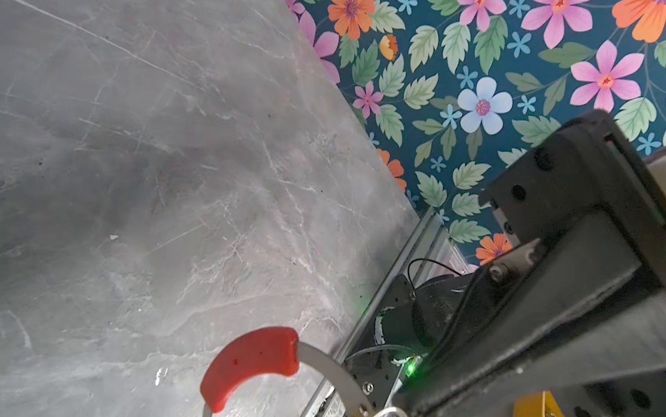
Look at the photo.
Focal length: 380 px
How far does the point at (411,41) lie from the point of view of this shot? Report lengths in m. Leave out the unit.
0.648
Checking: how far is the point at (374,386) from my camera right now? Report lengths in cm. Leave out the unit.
43.4
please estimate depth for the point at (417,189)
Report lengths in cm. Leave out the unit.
74.7
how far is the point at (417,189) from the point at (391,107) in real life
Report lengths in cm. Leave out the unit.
15.7
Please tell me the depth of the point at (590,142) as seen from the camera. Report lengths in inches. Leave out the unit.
4.5
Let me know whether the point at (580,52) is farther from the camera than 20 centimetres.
Yes.
